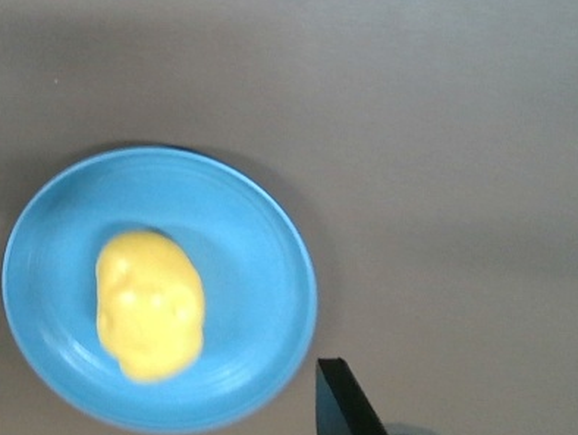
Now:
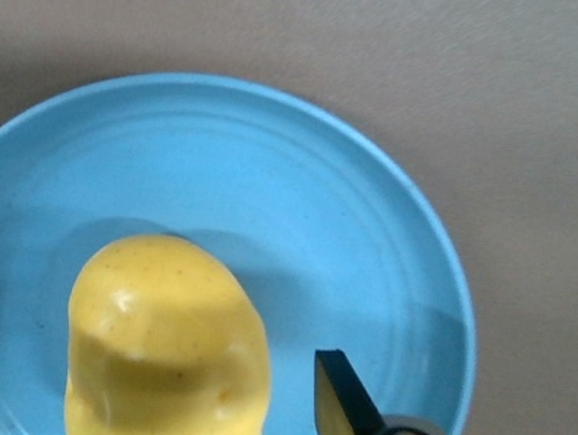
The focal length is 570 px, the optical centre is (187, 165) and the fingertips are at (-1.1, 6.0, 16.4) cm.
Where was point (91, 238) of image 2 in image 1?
[107, 232]
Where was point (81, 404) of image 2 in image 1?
[104, 320]
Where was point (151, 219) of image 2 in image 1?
[139, 220]
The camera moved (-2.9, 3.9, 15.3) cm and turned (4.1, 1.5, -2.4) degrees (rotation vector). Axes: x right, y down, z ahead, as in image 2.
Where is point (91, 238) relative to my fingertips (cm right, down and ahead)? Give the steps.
In image 1: (107, 232)
Lens distortion: small
With the camera's turn undone = (107, 232) rotated by (-4.1, -1.5, 2.4) degrees = (87, 270)
Disparity in y = 270 − 238 = 32 px
Pixels from centre = 270 − 165 = 105 px
Depth = (focal length × move down − pixels from centre × move ahead) ÷ disparity = (570 × 3.9 − 105 × 15.3) ÷ 32 = (2223 − 1606.5) ÷ 32 = 616.5 ÷ 32 = 19.3 cm
Right of the camera = (x − centre x) × depth ÷ focal length = (91 − 187) × 19.3 ÷ 570 = -3.3 cm
Down from the camera = (y − centre y) × depth ÷ focal length = (238 − 165) × 19.3 ÷ 570 = 2.5 cm
Offset = (right, down, depth) − fingertips = (-3.3, 2.5, 19.3) − (-1.1, 6.0, 16.4) = (-2.2, -3.5, 2.9) cm
Between the fingers? no
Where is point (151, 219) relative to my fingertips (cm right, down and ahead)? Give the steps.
In image 1: (139, 220)
Lens distortion: small
With the camera's turn undone = (139, 220) rotated by (-4.1, -1.5, 2.4) degrees = (120, 259)
Disparity in y = 259 − 219 = 40 px
Pixels from centre = 259 − 165 = 94 px
Depth = (focal length × move down − pixels from centre × move ahead) ÷ disparity = (570 × 3.9 − 94 × 15.3) ÷ 40 = (2223 − 1438.2) ÷ 40 = 784.8 ÷ 40 = 19.6 cm
Right of the camera = (x − centre x) × depth ÷ focal length = (151 − 187) × 19.6 ÷ 570 = -1.2 cm
Down from the camera = (y − centre y) × depth ÷ focal length = (219 − 165) × 19.6 ÷ 570 = 1.9 cm
Offset = (right, down, depth) − fingertips = (-1.2, 1.9, 19.6) − (-1.1, 6.0, 16.4) = (-0.1, -4.1, 3.2) cm
Between the fingers? no
